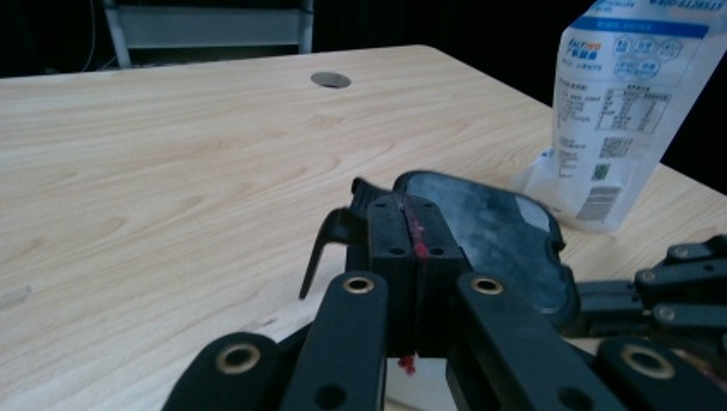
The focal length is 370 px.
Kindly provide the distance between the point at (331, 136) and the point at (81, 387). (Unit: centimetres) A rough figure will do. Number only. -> 26
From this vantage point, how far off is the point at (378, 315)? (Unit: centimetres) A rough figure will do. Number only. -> 6
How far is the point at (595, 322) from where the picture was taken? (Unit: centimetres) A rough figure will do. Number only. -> 18
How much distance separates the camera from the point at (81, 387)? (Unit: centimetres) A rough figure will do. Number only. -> 16
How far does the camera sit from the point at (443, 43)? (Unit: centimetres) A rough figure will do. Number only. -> 134
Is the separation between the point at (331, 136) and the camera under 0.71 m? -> Yes.
